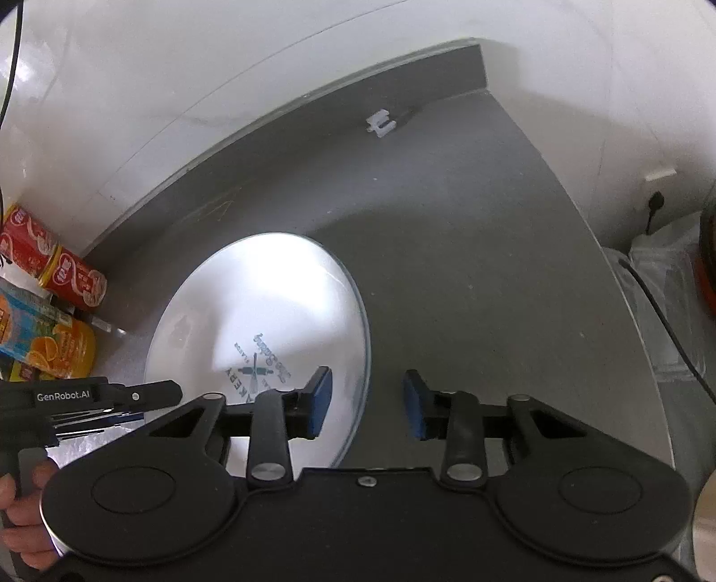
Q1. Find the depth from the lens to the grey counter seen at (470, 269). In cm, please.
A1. ~18.6 centimeters.

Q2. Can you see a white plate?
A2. Yes.

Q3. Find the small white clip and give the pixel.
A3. (381, 123)

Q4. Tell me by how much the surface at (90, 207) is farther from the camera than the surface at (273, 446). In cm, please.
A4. ~23.4 centimeters.

